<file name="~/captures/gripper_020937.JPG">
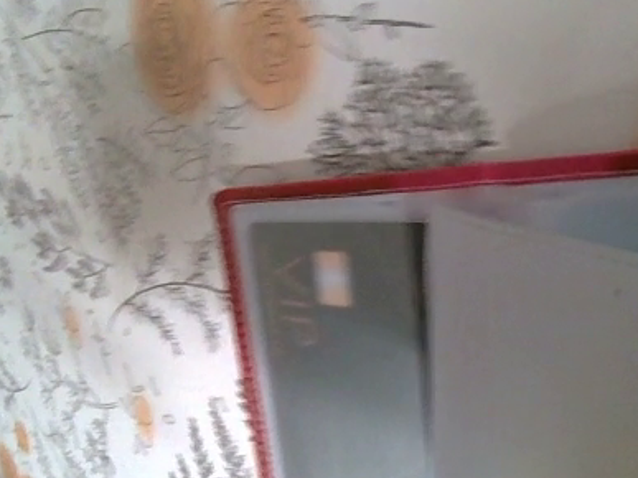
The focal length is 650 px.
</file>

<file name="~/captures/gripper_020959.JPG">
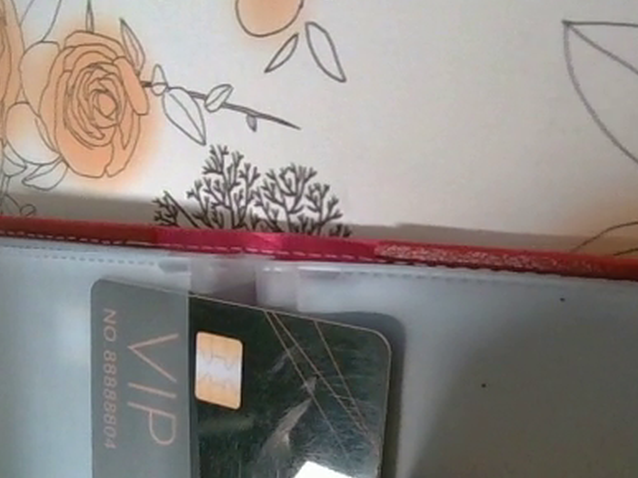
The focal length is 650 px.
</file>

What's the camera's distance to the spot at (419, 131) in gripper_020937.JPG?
The camera is 0.118 metres from the spot at (419, 131) in gripper_020937.JPG.
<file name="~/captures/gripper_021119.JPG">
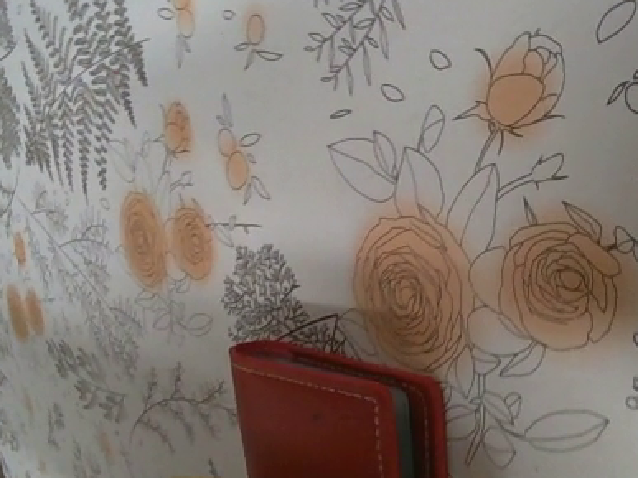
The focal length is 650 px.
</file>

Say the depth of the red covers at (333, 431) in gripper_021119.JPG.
Around 0.158 metres.
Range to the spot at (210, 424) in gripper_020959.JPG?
That's 0.106 metres.
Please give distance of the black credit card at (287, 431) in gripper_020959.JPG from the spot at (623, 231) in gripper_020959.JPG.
My estimate is 0.057 metres.
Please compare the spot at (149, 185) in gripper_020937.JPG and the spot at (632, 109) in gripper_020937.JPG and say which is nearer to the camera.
That would be the spot at (632, 109) in gripper_020937.JPG.
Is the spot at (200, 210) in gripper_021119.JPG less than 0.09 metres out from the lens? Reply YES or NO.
NO
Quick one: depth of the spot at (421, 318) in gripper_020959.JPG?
0.088 metres, roughly.
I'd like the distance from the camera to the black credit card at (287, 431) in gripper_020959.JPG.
It's about 0.098 metres away.
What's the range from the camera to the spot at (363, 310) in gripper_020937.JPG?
Maybe 0.127 metres.
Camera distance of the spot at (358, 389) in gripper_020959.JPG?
The spot at (358, 389) in gripper_020959.JPG sits about 0.091 metres away.
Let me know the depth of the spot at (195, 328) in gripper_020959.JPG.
Roughly 0.106 metres.
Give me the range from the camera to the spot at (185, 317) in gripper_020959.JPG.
0.108 metres, roughly.
